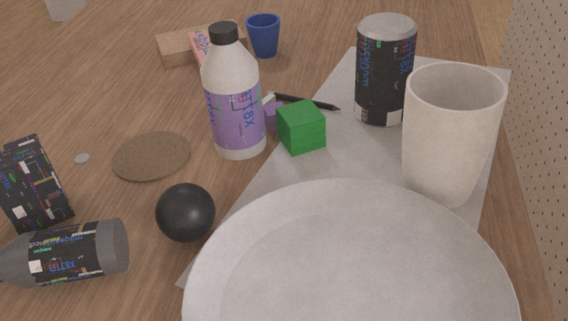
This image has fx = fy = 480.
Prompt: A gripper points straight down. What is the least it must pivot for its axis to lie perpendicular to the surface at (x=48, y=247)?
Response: 24°.

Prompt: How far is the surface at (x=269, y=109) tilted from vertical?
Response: 89°.

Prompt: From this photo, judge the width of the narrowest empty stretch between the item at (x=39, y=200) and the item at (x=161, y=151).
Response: 56 millimeters.

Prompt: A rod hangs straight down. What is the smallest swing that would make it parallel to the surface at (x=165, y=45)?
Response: 90°.

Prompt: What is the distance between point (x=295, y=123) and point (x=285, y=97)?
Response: 119 millimeters.

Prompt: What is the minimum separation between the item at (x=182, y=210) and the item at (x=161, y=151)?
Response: 68 millimeters.

